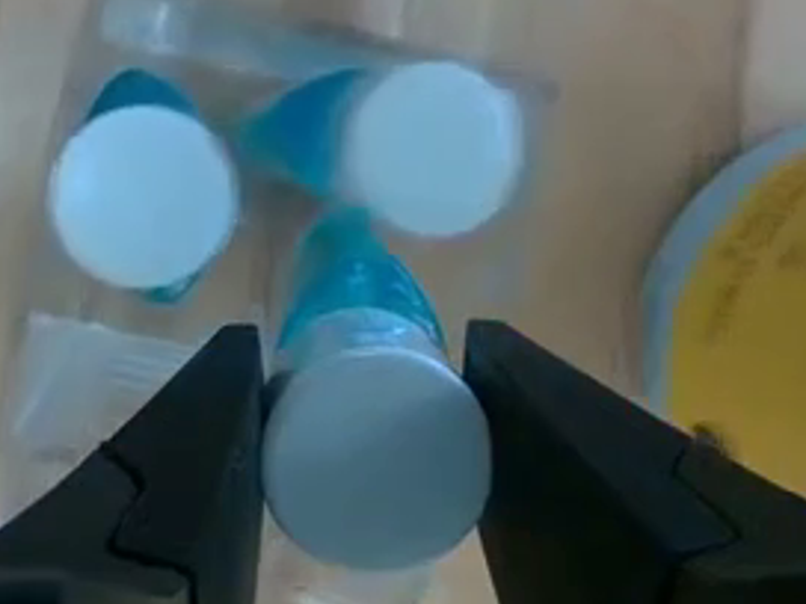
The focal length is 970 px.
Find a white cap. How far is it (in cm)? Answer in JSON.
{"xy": [434, 128], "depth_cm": 13.3}
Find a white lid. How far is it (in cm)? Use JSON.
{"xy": [374, 445], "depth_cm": 8.8}
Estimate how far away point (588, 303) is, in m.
0.231
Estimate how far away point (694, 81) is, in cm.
23.0
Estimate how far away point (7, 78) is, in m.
0.210
